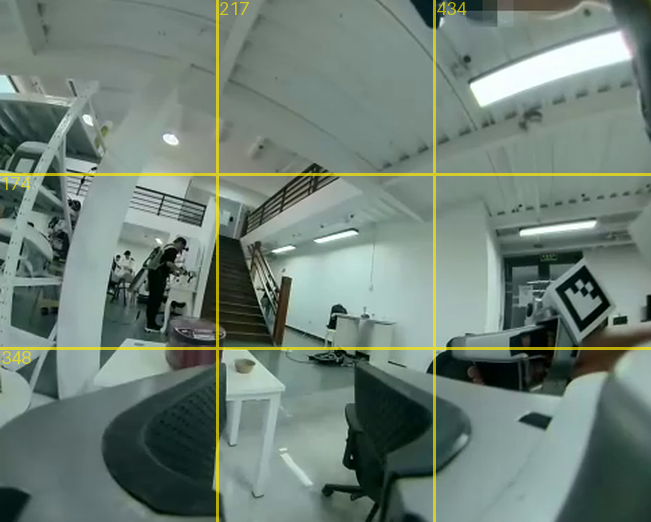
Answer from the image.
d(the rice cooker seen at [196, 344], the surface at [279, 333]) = 10.1 feet
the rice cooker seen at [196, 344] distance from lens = 2.1 feet
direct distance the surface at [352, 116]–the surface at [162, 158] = 24.3 feet
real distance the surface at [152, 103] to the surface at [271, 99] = 3.3 feet
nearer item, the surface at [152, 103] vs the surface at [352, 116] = The surface at [152, 103]
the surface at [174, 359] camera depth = 2.1 feet
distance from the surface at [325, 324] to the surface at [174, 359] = 13.1 feet
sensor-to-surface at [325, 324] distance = 14.5 feet
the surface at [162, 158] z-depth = 17.7 feet
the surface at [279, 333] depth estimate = 11.6 feet
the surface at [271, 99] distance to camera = 5.1 feet
